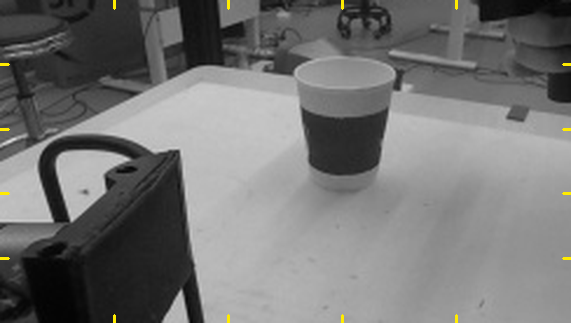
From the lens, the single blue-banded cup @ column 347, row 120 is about 15 in away.
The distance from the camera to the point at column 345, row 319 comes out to 11 in.
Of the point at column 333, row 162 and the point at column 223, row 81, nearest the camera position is the point at column 333, row 162.
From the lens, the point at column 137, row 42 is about 101 in away.
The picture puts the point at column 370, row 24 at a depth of 135 in.
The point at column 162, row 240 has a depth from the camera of 4 in.
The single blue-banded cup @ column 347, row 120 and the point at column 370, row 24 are 127 in apart.
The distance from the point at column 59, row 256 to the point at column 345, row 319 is 10 in.
